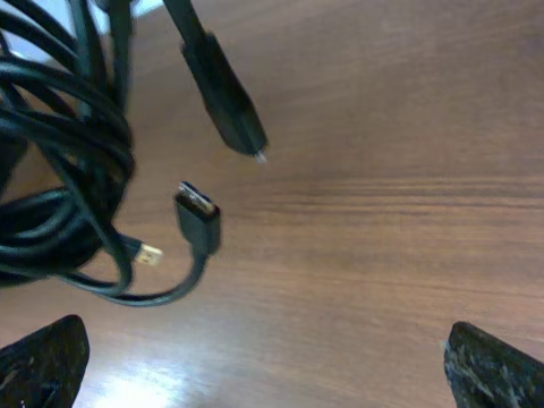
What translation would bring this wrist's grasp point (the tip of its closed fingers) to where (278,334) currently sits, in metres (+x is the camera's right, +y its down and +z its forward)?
(0.007, 0.106, 0.301)

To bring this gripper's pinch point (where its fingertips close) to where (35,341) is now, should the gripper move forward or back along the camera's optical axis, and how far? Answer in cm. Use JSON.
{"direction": "back", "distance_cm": 1.9}

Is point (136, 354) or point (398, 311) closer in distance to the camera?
point (398, 311)

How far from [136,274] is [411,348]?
0.388 meters

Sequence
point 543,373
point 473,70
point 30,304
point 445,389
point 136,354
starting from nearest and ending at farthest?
point 543,373 < point 445,389 < point 473,70 < point 136,354 < point 30,304

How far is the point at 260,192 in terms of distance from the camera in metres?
0.459

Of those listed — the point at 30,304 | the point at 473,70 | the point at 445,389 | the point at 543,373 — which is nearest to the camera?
the point at 543,373

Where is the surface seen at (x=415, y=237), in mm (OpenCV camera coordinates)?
(136, 32, 349)

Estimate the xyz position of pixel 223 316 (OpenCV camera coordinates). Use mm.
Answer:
(-58, 135, 440)

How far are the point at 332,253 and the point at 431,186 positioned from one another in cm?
11.8

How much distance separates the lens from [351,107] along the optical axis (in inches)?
16.61

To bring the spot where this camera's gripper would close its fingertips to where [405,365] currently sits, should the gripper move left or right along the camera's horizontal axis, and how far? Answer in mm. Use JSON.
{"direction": "right", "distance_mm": 119}

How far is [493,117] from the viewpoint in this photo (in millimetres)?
339

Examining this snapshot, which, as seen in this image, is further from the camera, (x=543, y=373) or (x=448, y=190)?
(x=448, y=190)

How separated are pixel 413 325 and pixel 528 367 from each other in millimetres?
284

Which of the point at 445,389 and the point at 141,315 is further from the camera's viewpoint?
the point at 141,315

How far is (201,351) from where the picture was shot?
44.4 centimetres

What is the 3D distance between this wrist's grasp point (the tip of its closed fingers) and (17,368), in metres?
0.054

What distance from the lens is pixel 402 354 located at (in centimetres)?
32.8

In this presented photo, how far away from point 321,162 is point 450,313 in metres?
0.203

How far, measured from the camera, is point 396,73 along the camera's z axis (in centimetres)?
40.4

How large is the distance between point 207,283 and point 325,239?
0.167 m

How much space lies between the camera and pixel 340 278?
37.7 cm

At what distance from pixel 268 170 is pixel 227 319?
0.186 metres

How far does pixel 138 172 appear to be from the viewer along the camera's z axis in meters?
0.600

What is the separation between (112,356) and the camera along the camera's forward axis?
1.713ft

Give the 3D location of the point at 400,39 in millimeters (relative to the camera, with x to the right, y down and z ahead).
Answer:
(145, -186, 412)
